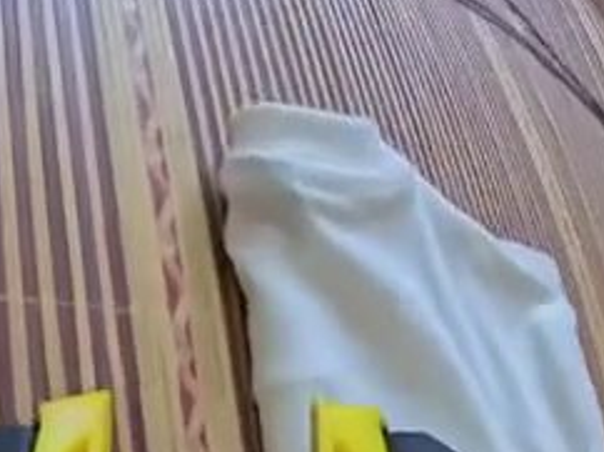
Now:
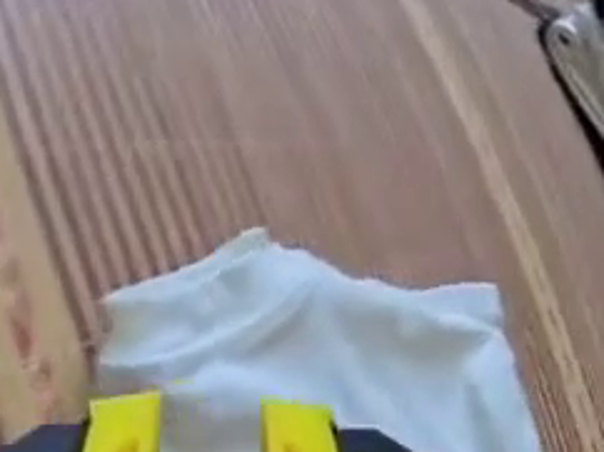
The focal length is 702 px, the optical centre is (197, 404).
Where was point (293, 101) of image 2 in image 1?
[388, 82]
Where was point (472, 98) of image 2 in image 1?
[546, 158]
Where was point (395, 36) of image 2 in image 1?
[482, 83]
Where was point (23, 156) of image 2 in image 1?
[167, 14]
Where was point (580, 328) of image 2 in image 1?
out of view
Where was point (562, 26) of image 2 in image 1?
out of view
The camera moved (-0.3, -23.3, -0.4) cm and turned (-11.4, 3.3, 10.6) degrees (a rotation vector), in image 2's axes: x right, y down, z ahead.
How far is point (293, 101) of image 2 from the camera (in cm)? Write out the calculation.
In image 1: (388, 82)
Lens distortion: too large to triangulate
Estimated depth ≈ 65.8 cm
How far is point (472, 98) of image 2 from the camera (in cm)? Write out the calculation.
In image 1: (546, 158)
Lens distortion: too large to triangulate
Estimated depth ≈ 94.8 cm
